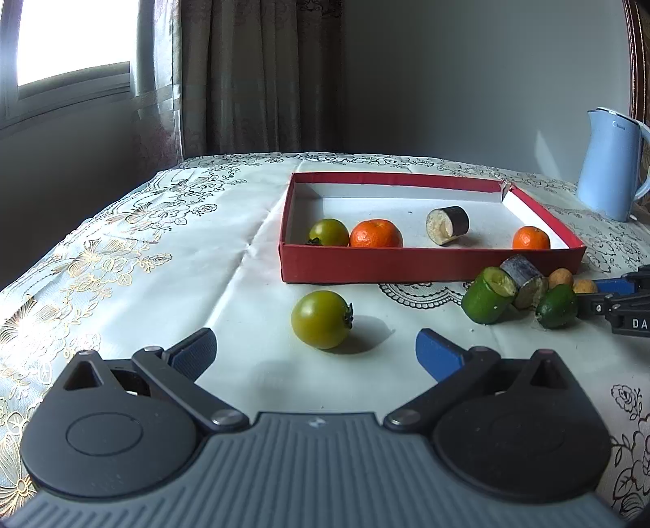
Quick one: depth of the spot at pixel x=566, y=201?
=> 17.4 inches.
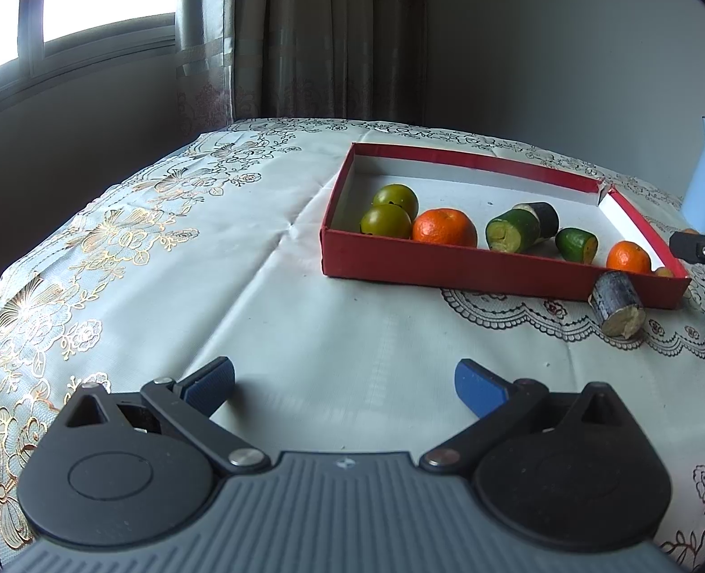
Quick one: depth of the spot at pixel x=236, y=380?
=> 5.8 inches.
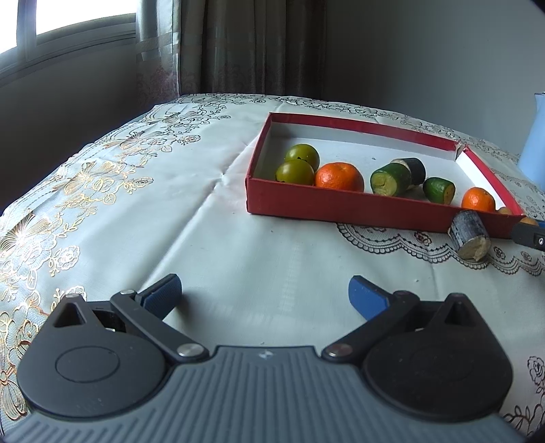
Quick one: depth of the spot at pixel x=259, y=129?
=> 14.6 inches.
